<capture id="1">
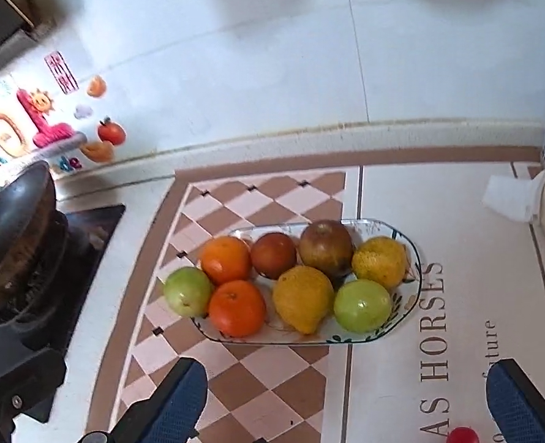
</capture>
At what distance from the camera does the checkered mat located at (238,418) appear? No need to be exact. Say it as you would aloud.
Thirty-six centimetres.

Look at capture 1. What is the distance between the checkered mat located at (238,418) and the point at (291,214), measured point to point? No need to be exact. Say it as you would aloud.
Twenty-eight centimetres.

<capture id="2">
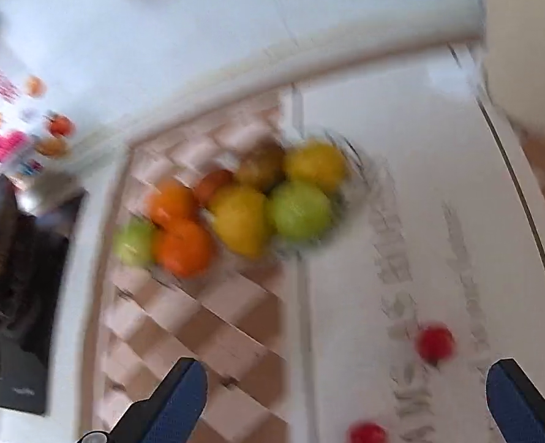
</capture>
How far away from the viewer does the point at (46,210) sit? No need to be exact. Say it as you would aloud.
Seventy-one centimetres.

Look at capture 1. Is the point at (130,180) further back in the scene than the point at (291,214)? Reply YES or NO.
YES.

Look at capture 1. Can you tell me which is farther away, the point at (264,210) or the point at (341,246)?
The point at (264,210).

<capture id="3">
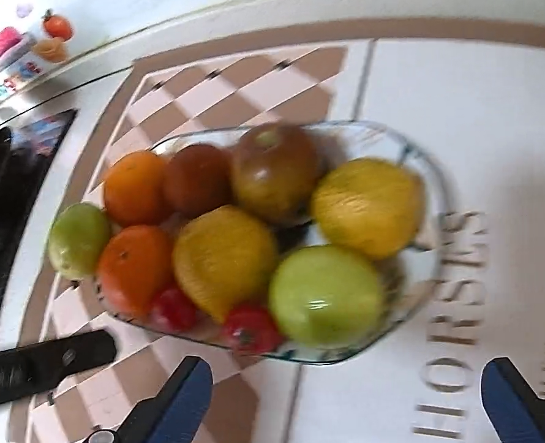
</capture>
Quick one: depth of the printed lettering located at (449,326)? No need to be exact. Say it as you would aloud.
Nineteen centimetres.

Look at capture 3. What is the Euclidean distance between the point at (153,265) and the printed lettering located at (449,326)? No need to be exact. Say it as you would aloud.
Nineteen centimetres.

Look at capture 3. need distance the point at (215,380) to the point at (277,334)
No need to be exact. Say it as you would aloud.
Eight centimetres.

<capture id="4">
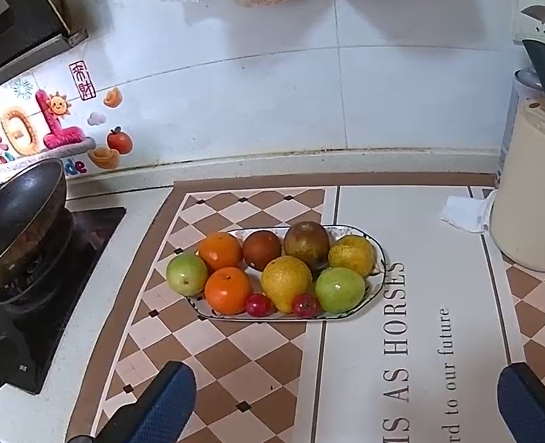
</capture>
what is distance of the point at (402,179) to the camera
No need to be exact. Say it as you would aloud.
Sixty-two centimetres.

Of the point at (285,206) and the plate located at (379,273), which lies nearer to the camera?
The plate located at (379,273).

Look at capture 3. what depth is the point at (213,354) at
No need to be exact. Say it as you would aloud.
Twenty-five centimetres.

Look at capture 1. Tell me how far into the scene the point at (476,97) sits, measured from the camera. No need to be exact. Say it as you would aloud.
Forty-five centimetres.

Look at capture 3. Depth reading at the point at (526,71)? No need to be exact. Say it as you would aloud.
Twenty-four centimetres.

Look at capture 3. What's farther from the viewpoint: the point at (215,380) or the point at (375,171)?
The point at (215,380).

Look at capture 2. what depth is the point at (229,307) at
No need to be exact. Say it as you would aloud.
Thirty-nine centimetres.

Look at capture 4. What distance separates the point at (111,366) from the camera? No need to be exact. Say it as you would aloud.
Forty-seven centimetres.

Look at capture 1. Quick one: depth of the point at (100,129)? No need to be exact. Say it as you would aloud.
Sixty-three centimetres.

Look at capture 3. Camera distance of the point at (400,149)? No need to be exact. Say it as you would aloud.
Twenty-two centimetres.

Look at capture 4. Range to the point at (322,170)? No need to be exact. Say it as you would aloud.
Sixty-seven centimetres.

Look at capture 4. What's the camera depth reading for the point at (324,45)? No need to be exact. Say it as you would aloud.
Fifty-two centimetres.

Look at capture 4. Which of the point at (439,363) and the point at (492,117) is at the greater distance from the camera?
The point at (492,117).

